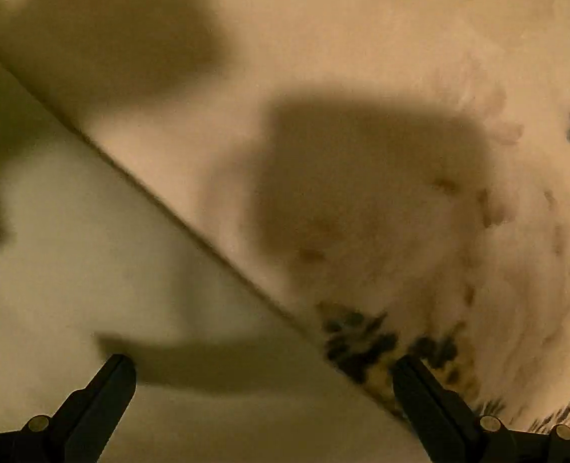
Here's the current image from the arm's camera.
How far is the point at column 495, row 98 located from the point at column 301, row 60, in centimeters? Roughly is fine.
9 cm
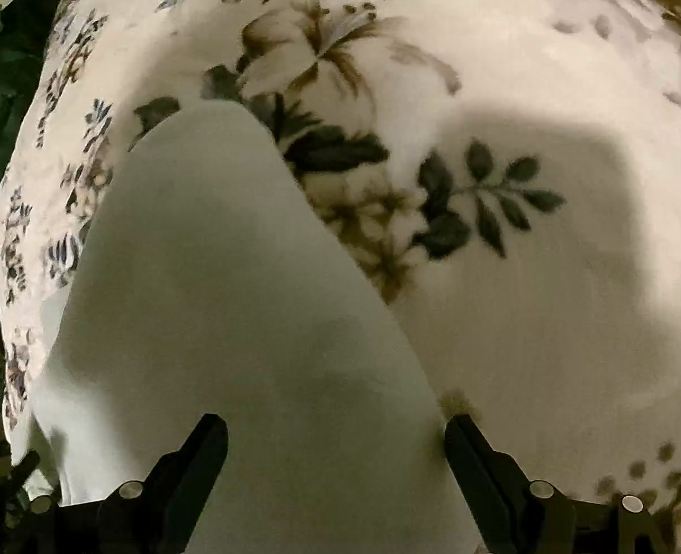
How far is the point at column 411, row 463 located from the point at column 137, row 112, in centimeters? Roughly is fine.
33 cm
